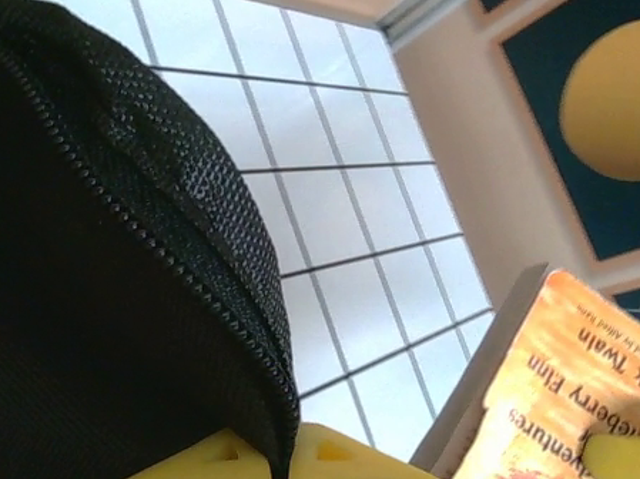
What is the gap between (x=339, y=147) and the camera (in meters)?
0.623

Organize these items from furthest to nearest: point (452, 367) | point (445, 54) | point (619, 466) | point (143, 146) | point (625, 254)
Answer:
1. point (445, 54)
2. point (625, 254)
3. point (452, 367)
4. point (619, 466)
5. point (143, 146)

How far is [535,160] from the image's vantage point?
0.751m

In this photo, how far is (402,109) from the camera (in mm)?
752

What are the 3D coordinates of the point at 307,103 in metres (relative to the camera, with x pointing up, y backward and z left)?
(0.146, -0.609, 0.015)

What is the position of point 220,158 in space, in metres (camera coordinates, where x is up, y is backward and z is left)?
(0.012, -0.080, 0.014)

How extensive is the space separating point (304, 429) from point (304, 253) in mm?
437

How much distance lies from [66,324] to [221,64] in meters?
0.483

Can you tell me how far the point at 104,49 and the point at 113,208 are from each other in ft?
0.076

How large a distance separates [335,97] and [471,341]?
0.321 metres

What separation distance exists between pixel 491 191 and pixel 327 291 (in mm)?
361

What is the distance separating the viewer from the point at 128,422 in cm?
9.3

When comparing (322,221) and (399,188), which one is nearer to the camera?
(322,221)

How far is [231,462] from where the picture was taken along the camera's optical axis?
0.249ft

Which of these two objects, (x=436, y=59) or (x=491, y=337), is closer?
(x=491, y=337)

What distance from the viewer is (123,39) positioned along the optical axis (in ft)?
1.503

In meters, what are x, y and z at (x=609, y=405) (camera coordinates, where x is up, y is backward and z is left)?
(-0.072, -0.254, -0.125)

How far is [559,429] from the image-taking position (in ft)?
0.810

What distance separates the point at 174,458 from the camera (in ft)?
0.249

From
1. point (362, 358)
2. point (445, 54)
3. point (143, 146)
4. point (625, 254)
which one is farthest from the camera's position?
point (445, 54)

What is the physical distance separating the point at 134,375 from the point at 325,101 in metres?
0.572

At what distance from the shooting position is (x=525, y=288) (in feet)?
0.864

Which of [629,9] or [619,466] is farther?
[629,9]
